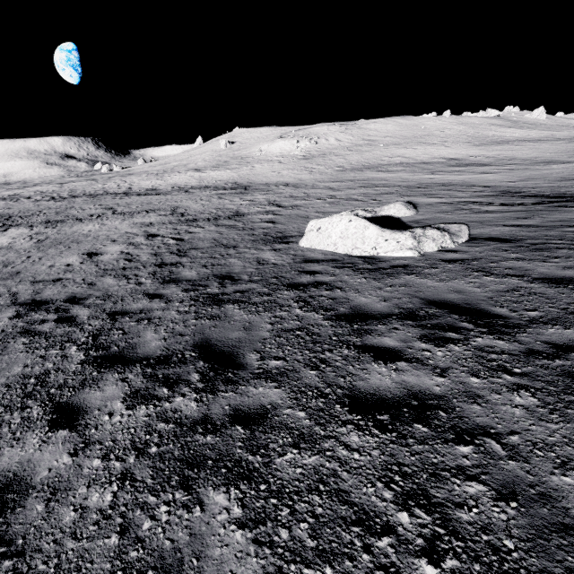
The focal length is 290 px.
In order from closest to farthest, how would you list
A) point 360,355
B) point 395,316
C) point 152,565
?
1. point 152,565
2. point 360,355
3. point 395,316

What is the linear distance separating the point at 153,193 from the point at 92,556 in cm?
3745

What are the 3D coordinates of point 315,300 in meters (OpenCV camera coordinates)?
(0.59, 0.29, 5.98)

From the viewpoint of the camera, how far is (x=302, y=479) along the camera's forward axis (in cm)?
242

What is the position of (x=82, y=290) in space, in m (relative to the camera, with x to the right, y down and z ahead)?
(-6.15, 0.09, 8.61)

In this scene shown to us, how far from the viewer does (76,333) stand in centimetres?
575

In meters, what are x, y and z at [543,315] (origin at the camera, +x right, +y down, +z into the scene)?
(3.96, 0.44, 4.44)

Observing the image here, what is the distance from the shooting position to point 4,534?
7.49 ft

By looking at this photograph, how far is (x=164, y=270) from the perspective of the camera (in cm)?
965

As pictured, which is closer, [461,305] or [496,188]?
[461,305]

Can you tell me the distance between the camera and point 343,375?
3.64 m

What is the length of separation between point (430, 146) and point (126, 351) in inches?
2099

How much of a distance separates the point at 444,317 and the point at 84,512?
198 inches

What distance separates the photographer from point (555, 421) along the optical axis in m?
2.66

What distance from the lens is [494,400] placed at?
2977mm

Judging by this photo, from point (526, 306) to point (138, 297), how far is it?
8258 millimetres

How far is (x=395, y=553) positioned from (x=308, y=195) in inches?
938

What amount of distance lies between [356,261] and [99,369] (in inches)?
261

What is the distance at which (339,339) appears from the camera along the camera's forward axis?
4.46 meters

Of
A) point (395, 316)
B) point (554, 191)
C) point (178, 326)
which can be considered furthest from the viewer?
point (554, 191)

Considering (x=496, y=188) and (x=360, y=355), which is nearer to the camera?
(x=360, y=355)

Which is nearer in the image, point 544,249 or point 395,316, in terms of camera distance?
point 395,316

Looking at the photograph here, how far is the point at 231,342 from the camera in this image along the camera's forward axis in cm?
475
